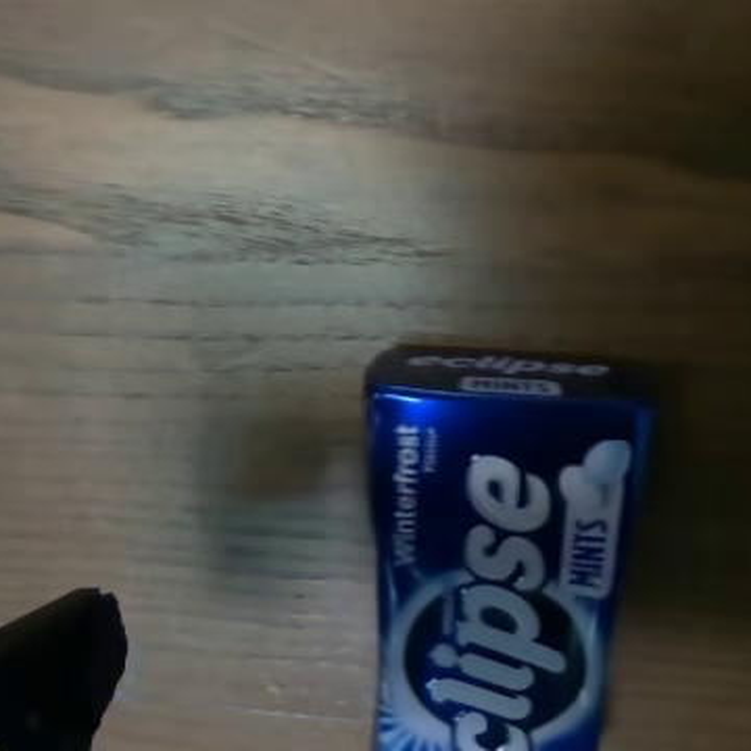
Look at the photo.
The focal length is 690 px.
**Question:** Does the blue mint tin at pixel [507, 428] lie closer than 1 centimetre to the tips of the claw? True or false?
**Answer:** False.

